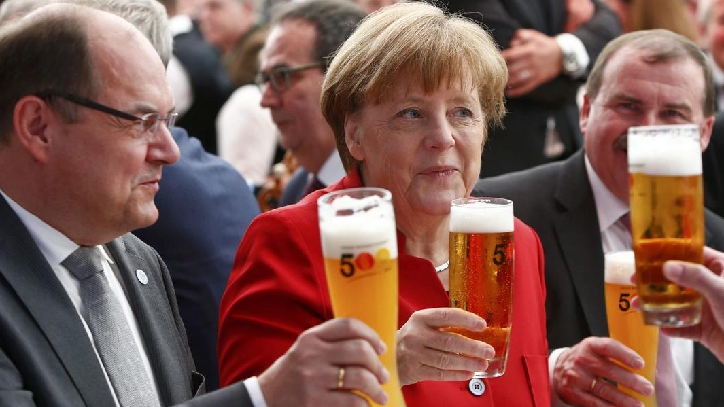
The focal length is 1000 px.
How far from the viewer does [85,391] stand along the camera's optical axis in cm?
193

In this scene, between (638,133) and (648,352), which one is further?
(648,352)

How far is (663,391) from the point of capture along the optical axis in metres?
2.84

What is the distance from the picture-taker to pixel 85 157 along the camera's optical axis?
2046 mm

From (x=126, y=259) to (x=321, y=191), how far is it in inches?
19.1

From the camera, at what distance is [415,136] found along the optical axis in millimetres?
2307

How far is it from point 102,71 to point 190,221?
3.35 ft

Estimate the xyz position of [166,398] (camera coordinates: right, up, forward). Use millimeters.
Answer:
(-427, -427, 2192)

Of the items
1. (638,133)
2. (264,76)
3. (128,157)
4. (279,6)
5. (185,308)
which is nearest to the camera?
(638,133)

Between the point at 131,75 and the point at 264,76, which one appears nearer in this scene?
the point at 131,75

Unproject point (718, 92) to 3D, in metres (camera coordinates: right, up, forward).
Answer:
(2.22, 0.69, 6.22)

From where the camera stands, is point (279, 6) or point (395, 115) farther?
point (279, 6)

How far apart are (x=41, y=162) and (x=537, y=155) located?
2.48 meters

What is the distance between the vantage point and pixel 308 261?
2203 millimetres

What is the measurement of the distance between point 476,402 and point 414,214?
459mm

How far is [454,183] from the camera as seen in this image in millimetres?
2333

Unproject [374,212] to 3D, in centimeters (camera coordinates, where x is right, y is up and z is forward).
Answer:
(2, -1, 160)

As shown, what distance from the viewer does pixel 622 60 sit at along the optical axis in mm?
3254

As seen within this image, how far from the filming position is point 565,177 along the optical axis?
132 inches

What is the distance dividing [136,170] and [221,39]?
595 cm

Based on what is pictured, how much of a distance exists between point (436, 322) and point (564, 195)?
1.53 metres

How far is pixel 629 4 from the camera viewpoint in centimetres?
559

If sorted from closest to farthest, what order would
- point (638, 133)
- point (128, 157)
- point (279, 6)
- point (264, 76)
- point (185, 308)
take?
point (638, 133), point (128, 157), point (185, 308), point (264, 76), point (279, 6)
